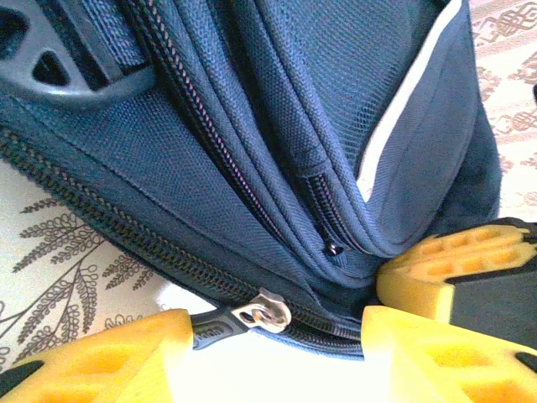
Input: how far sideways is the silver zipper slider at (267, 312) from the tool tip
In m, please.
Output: left by 0.003
